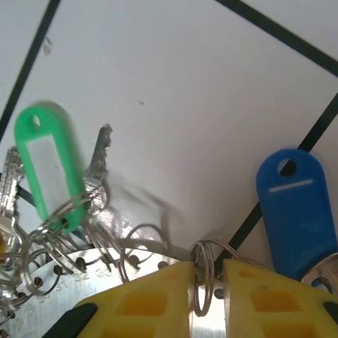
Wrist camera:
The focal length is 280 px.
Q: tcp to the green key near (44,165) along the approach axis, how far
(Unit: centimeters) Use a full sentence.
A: The forward distance from the fingertips along the gripper's pointing direction to the green key near (44,165) is 2.8 cm.
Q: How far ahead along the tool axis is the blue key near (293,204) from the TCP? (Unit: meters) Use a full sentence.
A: Looking down the gripper's axis, the fingertips are behind the blue key near (293,204) by 0.010 m.
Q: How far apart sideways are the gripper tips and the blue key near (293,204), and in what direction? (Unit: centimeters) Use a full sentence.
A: Taken left-right from the claw, the blue key near (293,204) is located 2.8 cm to the right.
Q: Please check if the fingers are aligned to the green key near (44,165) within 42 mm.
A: Nope
